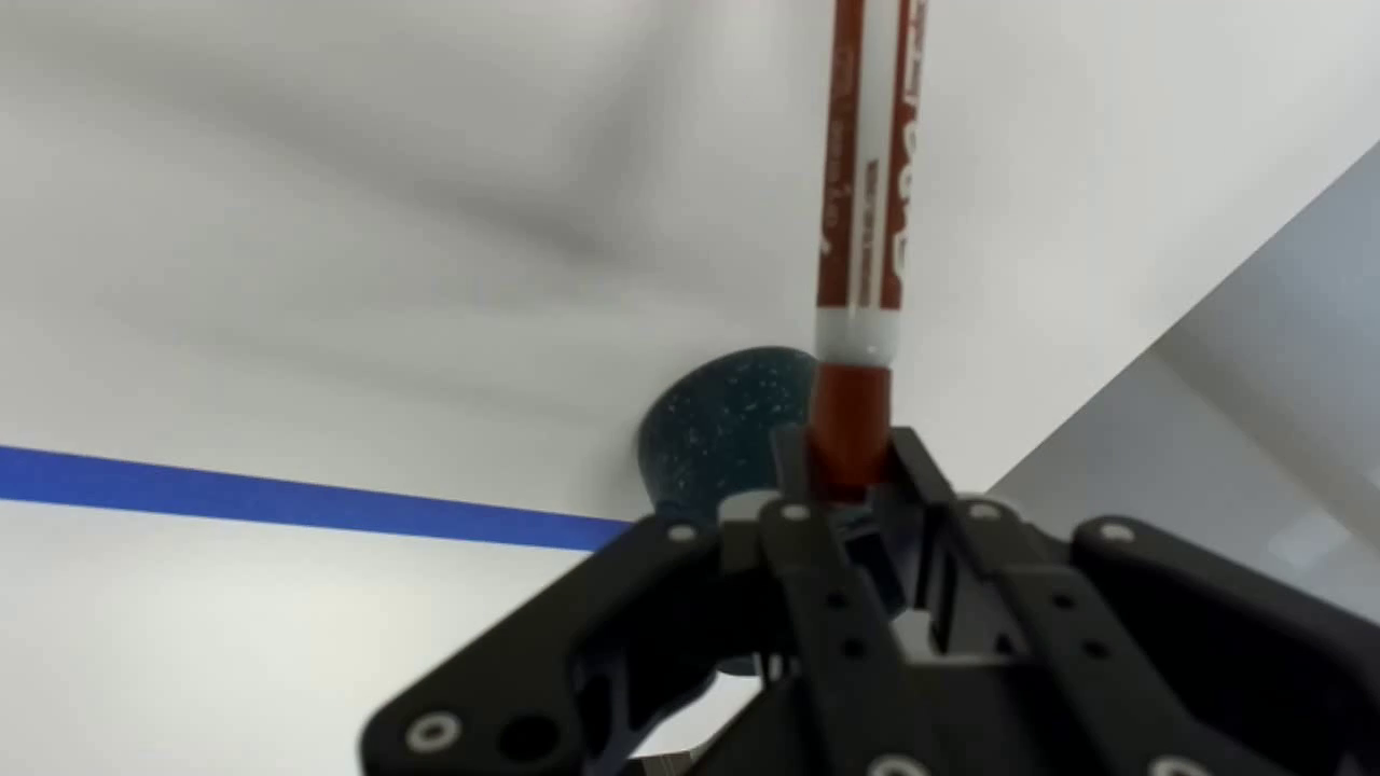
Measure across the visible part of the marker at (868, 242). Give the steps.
Actual span ≈ 1.6 cm
Edges: (821, 239), (905, 245)
Span in pixels = √((905 - 821)² + (245 - 239)²) = 84 px
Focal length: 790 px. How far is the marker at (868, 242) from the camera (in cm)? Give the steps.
Distance = focal length × actual span / span in pixels = 790 × 1.6 / 84 = 15.0 cm
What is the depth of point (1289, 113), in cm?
32.6
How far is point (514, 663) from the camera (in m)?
0.092
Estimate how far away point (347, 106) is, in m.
0.195
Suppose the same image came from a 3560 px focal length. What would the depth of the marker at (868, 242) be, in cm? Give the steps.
Distance = focal length × actual span / span in pixels = 3560 × 1.6 / 84 = 67.8 cm
